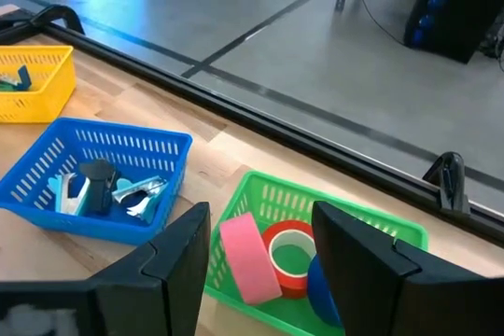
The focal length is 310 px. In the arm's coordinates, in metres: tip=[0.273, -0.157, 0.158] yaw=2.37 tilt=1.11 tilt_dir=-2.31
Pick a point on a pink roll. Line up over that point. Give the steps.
Pink roll: pixel (245, 257)
Going straight down, the gripper lands at: (263, 327)
Error right in the image ≈ -0.010 m
Error up in the image ≈ 0.028 m
Image right, in the arm's axes = (cos(yaw), sin(yaw)) = (cos(2.37), sin(2.37)) = (-0.717, 0.697)
Image up, in the arm's axes = (-sin(yaw), cos(yaw)) = (-0.697, -0.717)
Move = error right · image right + error up · image up = -0.010 · (-0.717, 0.697) + 0.028 · (-0.697, -0.717) = (-0.012, -0.027) m
Goal = tip + move = (0.273, -0.157) + (-0.012, -0.027) = (0.261, -0.184) m
Distance to move = √((-0.012)² + (-0.027)²) = 0.030 m
Lined up before moving (within 0.02 m)? 0.030 ≥ 0.02, so no
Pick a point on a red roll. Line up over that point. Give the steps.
Red roll: pixel (289, 254)
Going straight down, the gripper lands at: (263, 327)
Error right in the image ≈ 0.026 m
Error up in the image ≈ 0.066 m
Image right, in the arm's axes = (cos(yaw), sin(yaw)) = (cos(2.37), sin(2.37)) = (-0.717, 0.697)
Image up, in the arm's axes = (-sin(yaw), cos(yaw)) = (-0.697, -0.717)
Move = error right · image right + error up · image up = 0.026 · (-0.717, 0.697) + 0.066 · (-0.697, -0.717) = (-0.065, -0.029) m
Goal = tip + move = (0.273, -0.157) + (-0.065, -0.029) = (0.208, -0.186) m
Distance to move = √((-0.065)² + (-0.029)²) = 0.071 m
Lined up before moving (within 0.02 m)? 0.071 ≥ 0.02, so no
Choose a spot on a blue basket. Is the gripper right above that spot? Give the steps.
Blue basket: pixel (91, 187)
Going straight down, the gripper lands at: (263, 327)
Error right in the image ≈ -0.162 m
Error up in the image ≈ 0.126 m
Image right, in the arm's axes = (cos(yaw), sin(yaw)) = (cos(2.37), sin(2.37)) = (-0.717, 0.697)
Image up, in the arm's axes = (-sin(yaw), cos(yaw)) = (-0.697, -0.717)
Move = error right · image right + error up · image up = -0.162 · (-0.717, 0.697) + 0.126 · (-0.697, -0.717) = (0.028, -0.203) m
Goal = tip + move = (0.273, -0.157) + (0.028, -0.203) = (0.301, -0.360) m
Distance to move = √(0.028² + (-0.203)²) = 0.205 m
Lined up (within 0.02 m)? 0.205 ≥ 0.02, so no
